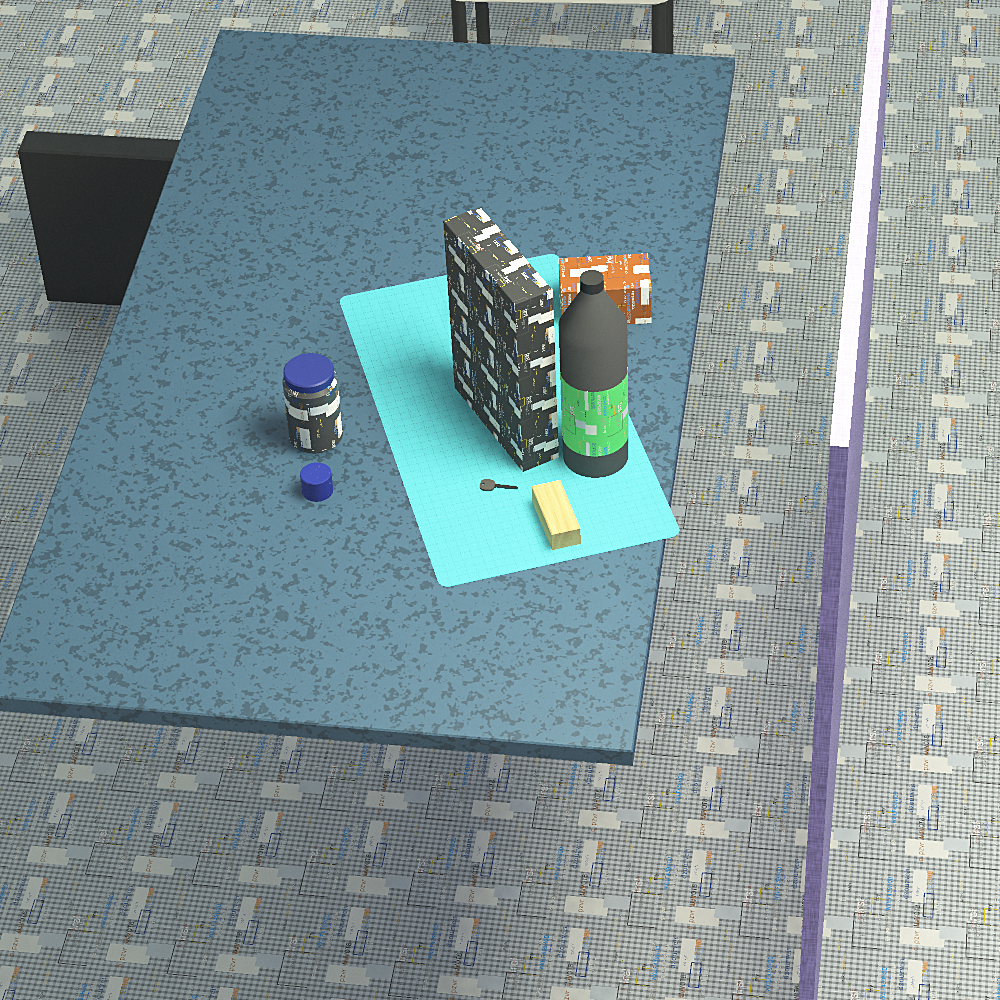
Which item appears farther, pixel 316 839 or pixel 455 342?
pixel 316 839

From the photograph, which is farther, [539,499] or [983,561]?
[983,561]

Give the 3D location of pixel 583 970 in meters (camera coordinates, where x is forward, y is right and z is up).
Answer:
(4.390, 0.127, -0.716)

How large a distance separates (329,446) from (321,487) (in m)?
0.093

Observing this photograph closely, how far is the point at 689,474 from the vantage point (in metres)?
5.141

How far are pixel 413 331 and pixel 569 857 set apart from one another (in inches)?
38.18

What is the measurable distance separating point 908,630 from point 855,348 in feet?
5.736

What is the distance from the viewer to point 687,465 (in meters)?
5.158

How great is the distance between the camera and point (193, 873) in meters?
4.551

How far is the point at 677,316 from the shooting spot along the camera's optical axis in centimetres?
404.7

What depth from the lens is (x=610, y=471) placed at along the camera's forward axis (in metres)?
3.821

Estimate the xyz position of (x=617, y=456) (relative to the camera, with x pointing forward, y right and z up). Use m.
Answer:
(3.810, 0.155, 0.057)

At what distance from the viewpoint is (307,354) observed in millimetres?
3833

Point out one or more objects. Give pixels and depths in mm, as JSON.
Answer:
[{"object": "key", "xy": [492, 485], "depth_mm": 3816}, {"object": "block", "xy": [556, 515], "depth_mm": 3733}]

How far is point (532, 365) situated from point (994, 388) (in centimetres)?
177.6

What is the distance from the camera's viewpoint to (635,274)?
401.0 cm

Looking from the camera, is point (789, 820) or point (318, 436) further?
point (789, 820)

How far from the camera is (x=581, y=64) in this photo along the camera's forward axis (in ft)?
14.672
